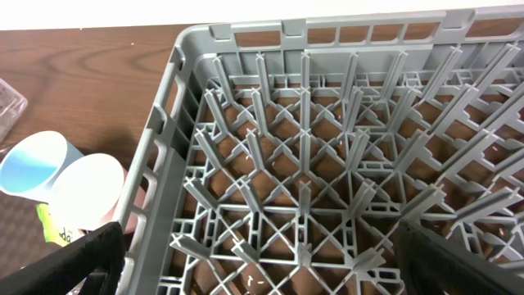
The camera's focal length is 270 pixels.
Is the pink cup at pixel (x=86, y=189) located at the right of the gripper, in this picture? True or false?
false
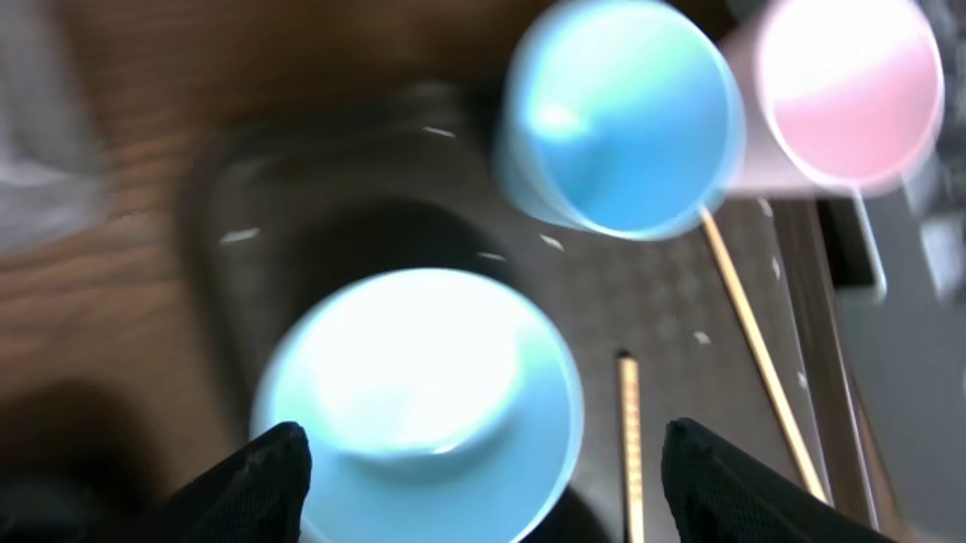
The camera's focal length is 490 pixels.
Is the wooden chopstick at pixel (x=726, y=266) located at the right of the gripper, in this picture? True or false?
true
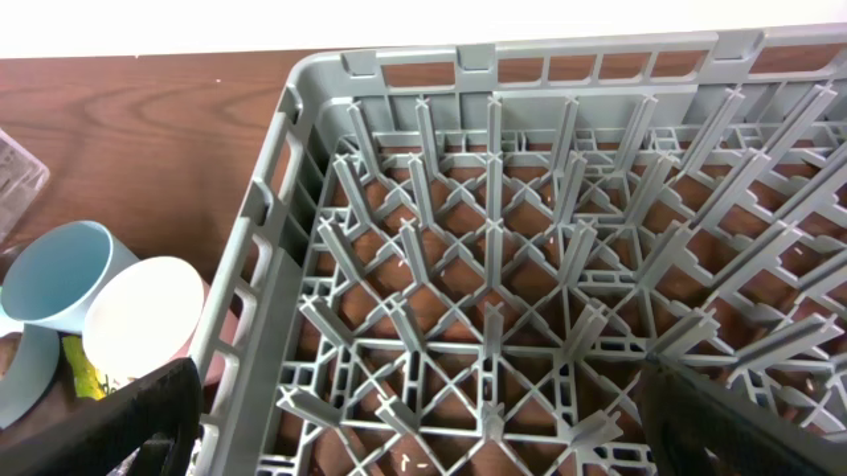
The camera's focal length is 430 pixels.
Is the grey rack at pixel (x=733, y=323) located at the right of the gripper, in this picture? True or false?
true
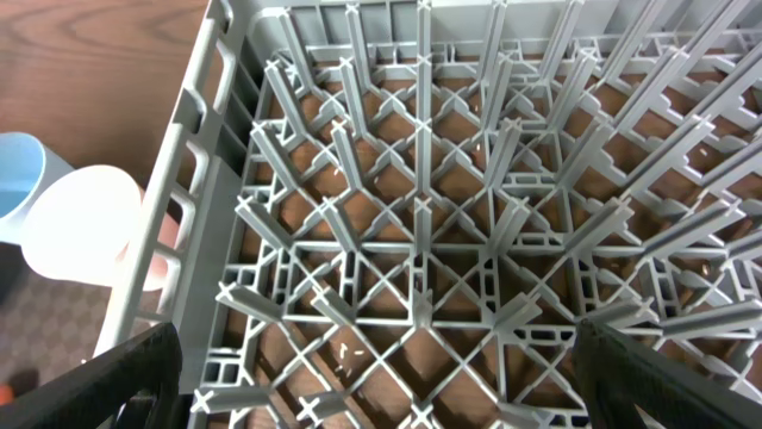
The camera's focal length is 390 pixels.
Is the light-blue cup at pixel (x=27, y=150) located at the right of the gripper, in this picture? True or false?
false
